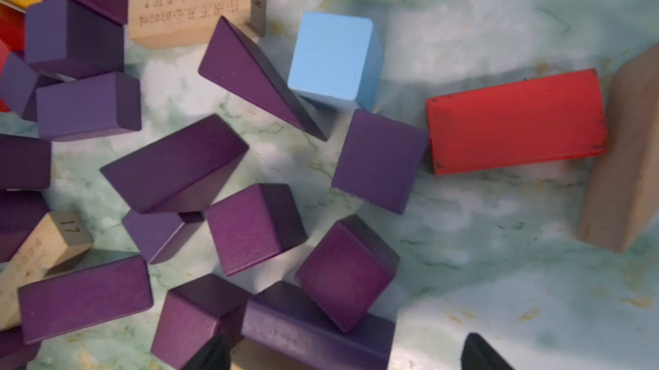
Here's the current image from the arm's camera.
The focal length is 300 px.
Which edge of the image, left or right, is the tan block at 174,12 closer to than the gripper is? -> left
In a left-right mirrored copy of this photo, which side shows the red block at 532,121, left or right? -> left
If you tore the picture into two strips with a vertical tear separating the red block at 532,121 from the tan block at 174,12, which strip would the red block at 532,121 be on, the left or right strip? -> right
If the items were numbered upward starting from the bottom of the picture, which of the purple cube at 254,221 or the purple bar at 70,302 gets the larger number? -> the purple cube
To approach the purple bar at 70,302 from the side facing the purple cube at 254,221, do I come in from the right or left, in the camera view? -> right
